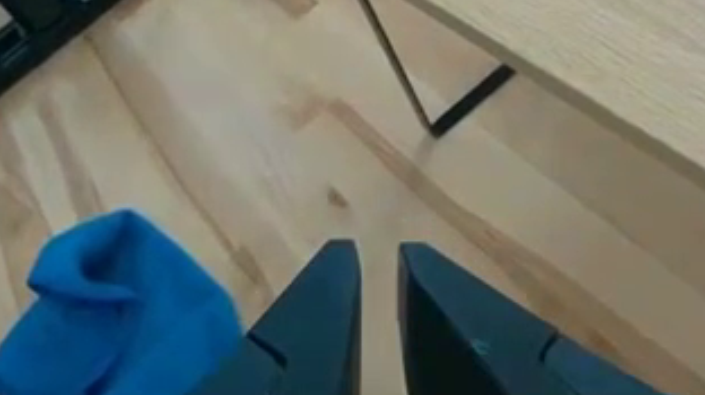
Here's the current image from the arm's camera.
closer one (pixel [486, 378], pixel [446, 168])	Pixel [486, 378]
pixel [247, 391] observed depth	6.4 cm
distance from pixel [575, 285] to pixel [486, 378]	30.9 cm
distant one of pixel [507, 308], pixel [215, 102]	Pixel [215, 102]
